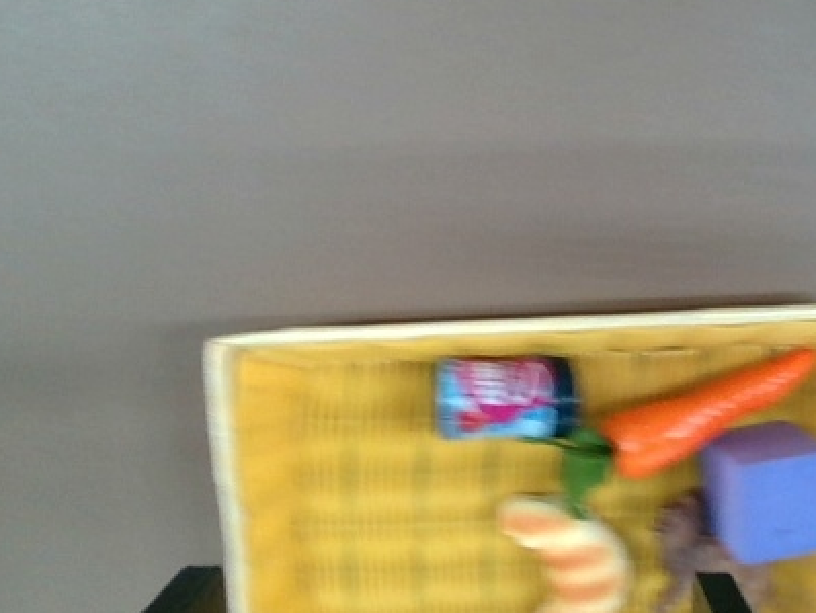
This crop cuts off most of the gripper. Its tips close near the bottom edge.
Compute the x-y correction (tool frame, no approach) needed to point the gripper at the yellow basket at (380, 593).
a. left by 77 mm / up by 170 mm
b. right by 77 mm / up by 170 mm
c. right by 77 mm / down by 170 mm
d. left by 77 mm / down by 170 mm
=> d
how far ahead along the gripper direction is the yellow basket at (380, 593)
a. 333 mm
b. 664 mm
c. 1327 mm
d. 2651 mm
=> a
